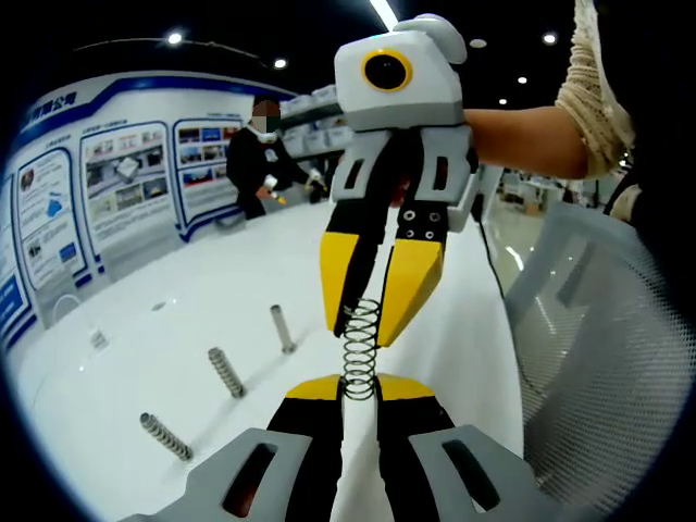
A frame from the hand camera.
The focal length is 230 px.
| depth reading for the spot at pixel (402, 239) | 10 centimetres |
| depth reading for the spot at pixel (302, 319) | 30 centimetres |
| depth reading for the spot at pixel (202, 338) | 26 centimetres |
